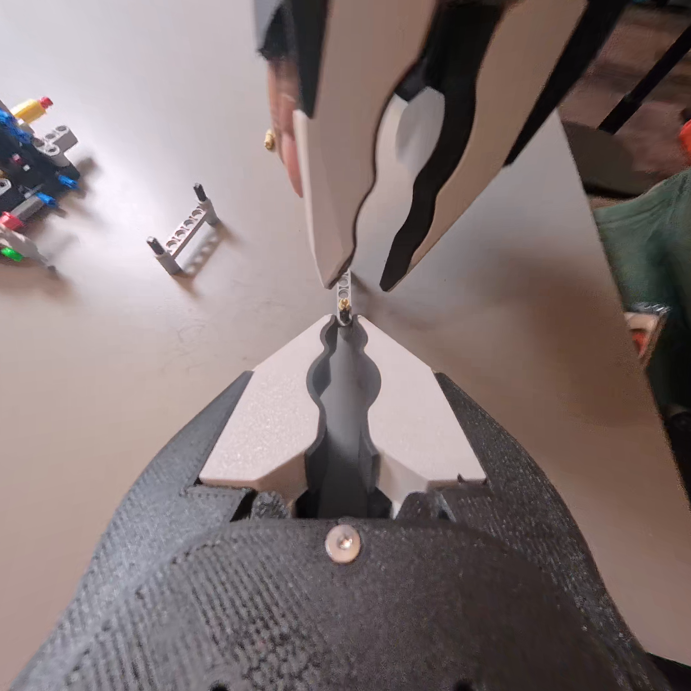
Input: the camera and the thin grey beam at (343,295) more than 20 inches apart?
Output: no
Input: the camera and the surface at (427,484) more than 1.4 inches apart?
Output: yes
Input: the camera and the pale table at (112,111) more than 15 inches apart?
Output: no
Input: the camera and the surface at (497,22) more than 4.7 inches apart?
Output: no
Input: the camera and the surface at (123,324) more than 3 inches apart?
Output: yes
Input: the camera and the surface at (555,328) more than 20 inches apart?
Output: no
